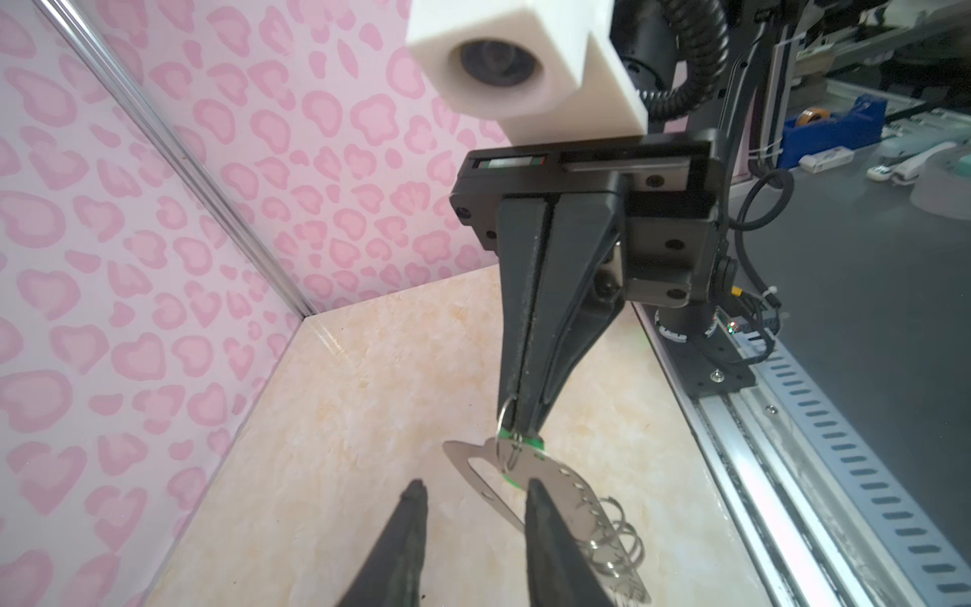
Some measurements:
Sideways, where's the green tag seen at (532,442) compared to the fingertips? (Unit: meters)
0.023 m right
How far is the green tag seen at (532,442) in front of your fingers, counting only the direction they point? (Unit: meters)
~0.025 m
